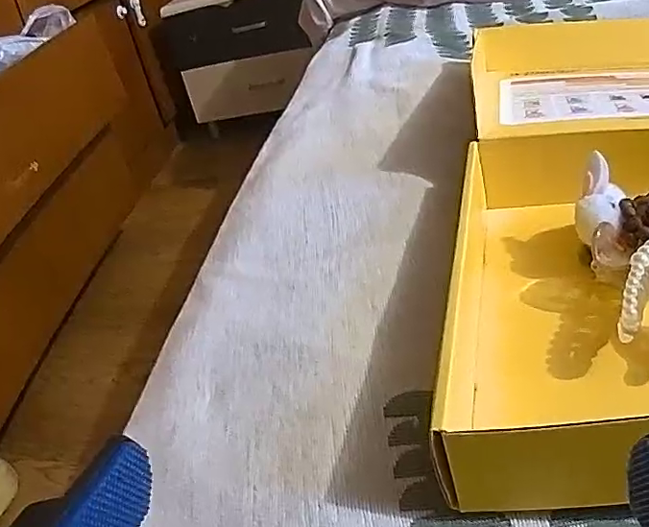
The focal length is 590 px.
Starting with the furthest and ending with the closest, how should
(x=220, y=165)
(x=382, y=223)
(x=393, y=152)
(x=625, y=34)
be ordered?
1. (x=220, y=165)
2. (x=625, y=34)
3. (x=393, y=152)
4. (x=382, y=223)

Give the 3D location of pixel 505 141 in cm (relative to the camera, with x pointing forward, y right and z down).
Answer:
(39.4, 12.5, -8.5)

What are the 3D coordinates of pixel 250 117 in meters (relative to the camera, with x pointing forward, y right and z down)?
(1.699, -0.222, -0.426)

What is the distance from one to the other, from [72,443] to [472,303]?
85.8cm

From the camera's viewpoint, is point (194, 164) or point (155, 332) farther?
point (194, 164)

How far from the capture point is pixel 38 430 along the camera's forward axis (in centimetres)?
96.0

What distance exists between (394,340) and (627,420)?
6.13 inches

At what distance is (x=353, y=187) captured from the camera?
1.527 ft

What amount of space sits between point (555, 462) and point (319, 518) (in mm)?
108

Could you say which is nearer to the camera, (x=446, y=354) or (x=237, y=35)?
(x=446, y=354)

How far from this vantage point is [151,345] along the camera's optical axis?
1.080 meters

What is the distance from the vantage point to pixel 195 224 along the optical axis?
138.5 centimetres

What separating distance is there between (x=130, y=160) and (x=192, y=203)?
22.8 centimetres

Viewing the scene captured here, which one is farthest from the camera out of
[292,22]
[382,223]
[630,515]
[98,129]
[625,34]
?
[292,22]

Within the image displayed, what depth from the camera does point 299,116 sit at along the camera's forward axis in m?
0.658

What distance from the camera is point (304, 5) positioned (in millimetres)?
1046

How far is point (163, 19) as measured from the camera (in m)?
1.519

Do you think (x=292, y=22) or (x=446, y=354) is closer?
(x=446, y=354)

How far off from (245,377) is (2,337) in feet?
2.383

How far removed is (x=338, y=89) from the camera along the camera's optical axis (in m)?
0.675

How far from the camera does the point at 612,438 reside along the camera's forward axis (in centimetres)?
18.6

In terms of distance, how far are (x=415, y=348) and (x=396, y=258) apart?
0.261 feet

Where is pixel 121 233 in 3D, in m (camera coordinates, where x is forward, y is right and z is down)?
(1.423, -0.508, -0.075)
